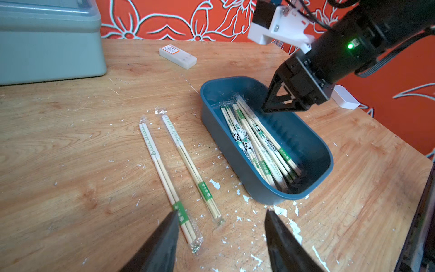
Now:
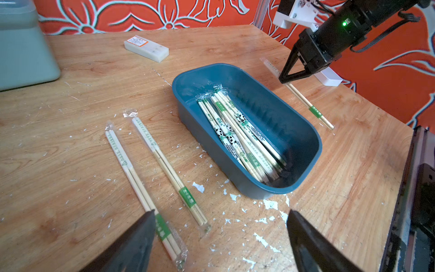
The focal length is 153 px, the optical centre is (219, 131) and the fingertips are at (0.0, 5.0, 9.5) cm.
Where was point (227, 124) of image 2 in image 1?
[244, 131]
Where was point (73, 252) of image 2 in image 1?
[107, 220]
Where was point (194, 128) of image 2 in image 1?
[215, 131]
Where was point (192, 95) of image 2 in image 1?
[216, 101]
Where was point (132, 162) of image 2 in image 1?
[160, 153]
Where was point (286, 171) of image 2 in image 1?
[296, 183]
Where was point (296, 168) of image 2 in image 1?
[305, 181]
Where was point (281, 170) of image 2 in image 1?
[292, 182]
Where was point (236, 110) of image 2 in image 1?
[254, 120]
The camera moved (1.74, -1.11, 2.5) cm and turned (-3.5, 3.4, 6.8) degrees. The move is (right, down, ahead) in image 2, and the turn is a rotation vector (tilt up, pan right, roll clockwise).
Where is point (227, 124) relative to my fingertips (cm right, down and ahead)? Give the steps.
In image 1: (244, 131)
Lens distortion: small
With the camera's turn undone = (244, 131) rotated by (3.5, -3.4, -6.8) degrees = (234, 119)
Disparity in x = 234 - 227 = 7 px, too small to triangulate
Depth by eye ~ 30.0 cm
Right of the camera = (x - centre x) * depth / focal length = (227 - 219) * 30.0 / 153 = 1.6 cm
Down from the camera = (y - centre y) * depth / focal length = (124 - 131) * 30.0 / 153 = -1.4 cm
Offset = (right, down, depth) - fingertips = (1.6, -1.4, 30.0) - (0.0, 5.0, 9.5) = (1.6, -6.4, 20.5) cm
Would the fingertips close on that exact spot? no
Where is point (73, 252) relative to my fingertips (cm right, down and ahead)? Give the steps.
In image 1: (107, 220)
Lens distortion: small
With the camera's turn undone = (107, 220) rotated by (3.5, -3.4, -6.8) degrees = (108, 225)
Disparity in x = 108 - 73 = 35 px
Pixels from centre = 108 - 219 = -111 px
Depth = (focal length * move right - pixels from centre * move ahead) / disparity = (153 * 1.74 - (-111) * 2.5) / 35 = (266.22 - (-277.5)) / 35 = 543.72 / 35 = 15.5 cm
Right of the camera ~ -14.9 cm
Down from the camera ~ 11.5 cm
Offset = (right, down, depth) - fingertips = (-14.9, 11.5, 15.5) - (0.0, 5.0, 9.5) = (-14.9, 6.5, 6.0) cm
Would the fingertips close on that exact spot? no
